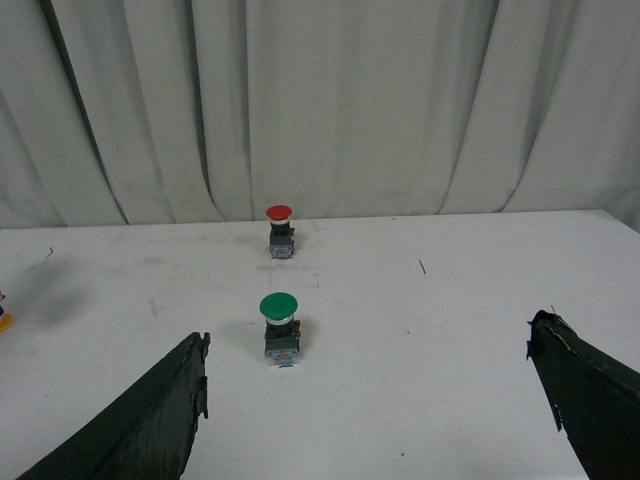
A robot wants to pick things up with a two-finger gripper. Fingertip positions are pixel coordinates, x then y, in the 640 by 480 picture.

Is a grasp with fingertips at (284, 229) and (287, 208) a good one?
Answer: No

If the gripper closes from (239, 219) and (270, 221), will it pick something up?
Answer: No

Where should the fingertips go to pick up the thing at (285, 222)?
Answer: [[259, 229], [300, 230]]

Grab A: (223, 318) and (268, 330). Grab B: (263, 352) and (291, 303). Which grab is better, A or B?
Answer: B

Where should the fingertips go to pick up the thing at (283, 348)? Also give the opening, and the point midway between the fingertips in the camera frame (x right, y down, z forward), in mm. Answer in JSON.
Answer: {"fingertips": [[251, 327], [308, 325]], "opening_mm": 58, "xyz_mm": [-42, 84, 412]}

